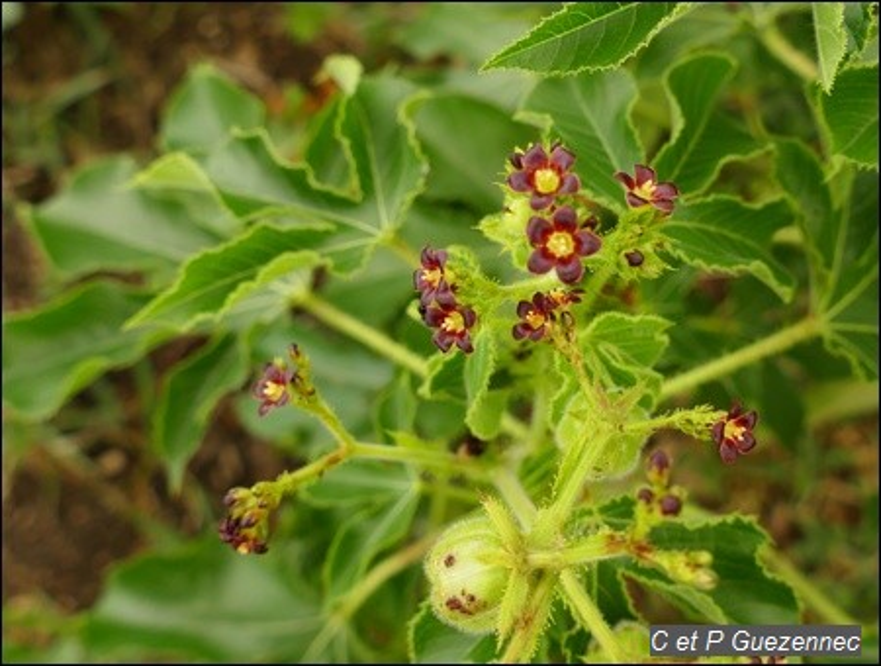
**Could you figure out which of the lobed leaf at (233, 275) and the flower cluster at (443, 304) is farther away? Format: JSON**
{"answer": "lobed leaf"}

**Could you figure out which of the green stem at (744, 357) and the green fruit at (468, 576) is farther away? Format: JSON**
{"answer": "green stem"}

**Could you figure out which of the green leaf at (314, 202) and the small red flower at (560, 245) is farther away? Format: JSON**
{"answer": "green leaf"}

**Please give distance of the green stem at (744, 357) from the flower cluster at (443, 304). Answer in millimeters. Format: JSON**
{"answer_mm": 68}

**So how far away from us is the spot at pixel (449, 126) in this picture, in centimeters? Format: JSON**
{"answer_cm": 29.7}

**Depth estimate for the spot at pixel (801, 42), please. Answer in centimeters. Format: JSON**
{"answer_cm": 29.5}

